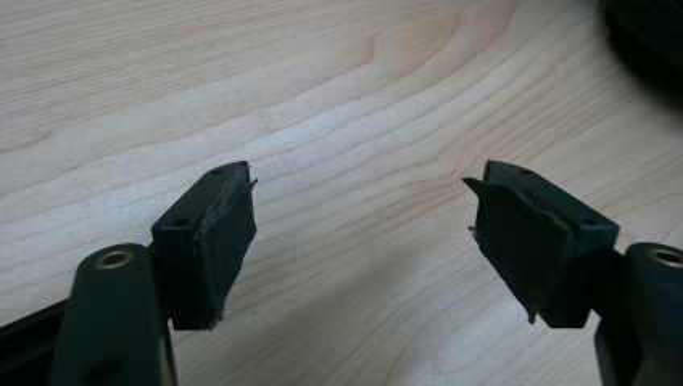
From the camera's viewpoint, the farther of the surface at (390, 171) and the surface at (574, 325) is the surface at (390, 171).
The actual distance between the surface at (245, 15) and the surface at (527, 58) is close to 14cm.
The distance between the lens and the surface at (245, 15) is 15cm.
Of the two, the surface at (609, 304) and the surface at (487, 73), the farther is the surface at (487, 73).
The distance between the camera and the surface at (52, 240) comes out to 11cm.
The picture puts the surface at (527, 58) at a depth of 17cm.
